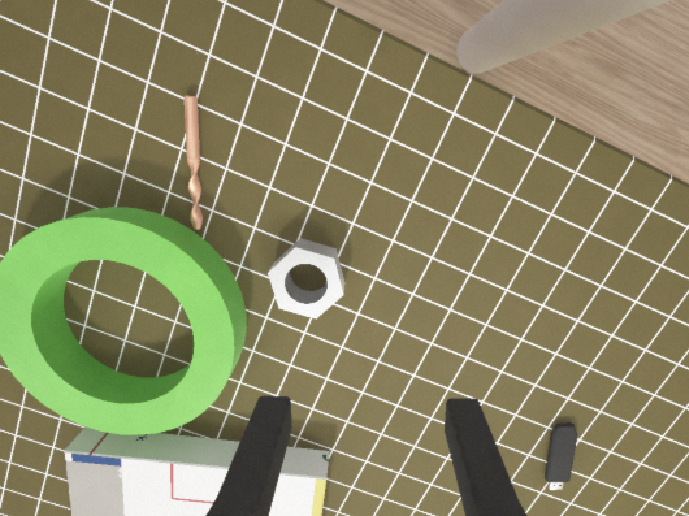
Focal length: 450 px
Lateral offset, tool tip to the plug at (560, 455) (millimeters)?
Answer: right: 111
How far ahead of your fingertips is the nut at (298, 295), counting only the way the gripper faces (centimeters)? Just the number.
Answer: 10.4
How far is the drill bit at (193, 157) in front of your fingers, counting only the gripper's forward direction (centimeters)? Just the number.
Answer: 10.6
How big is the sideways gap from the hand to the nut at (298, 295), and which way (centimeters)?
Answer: left: 3.5
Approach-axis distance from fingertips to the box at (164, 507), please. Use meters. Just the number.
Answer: 0.094
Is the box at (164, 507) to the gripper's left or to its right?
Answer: left
